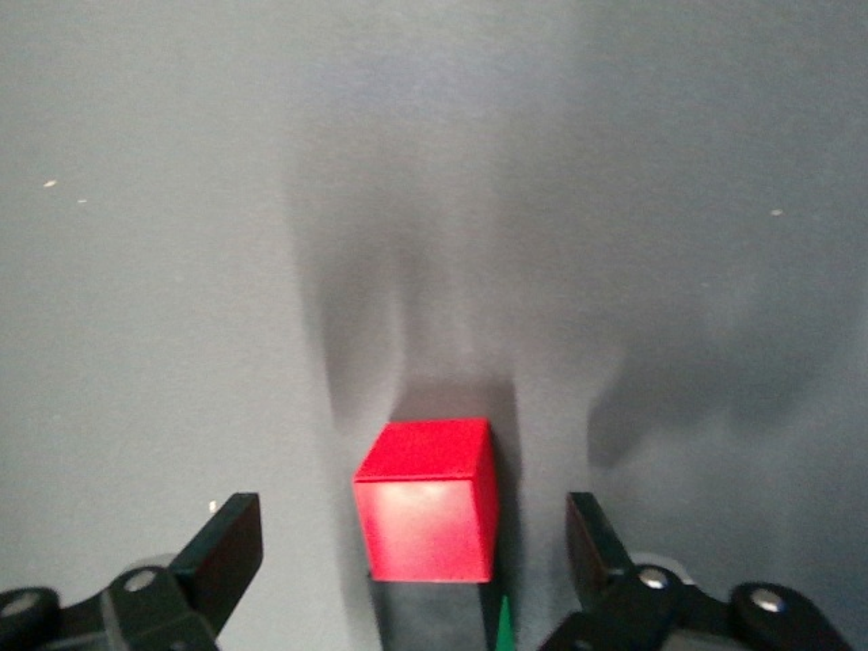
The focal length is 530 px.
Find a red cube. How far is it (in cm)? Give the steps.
Position in the image: (423, 501)
Edge pixels: (425, 421), (425, 582)
Apparent size = 582 - 421 = 161 px
Real size ≈ 4.8 cm
Depth = focal length * real size / apparent size = 530 * 4.8 / 161 = 15.8 cm
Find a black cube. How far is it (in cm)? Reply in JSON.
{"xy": [429, 617], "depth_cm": 17.4}
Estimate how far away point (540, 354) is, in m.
0.165
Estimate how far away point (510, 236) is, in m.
0.158
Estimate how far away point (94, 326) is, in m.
0.194
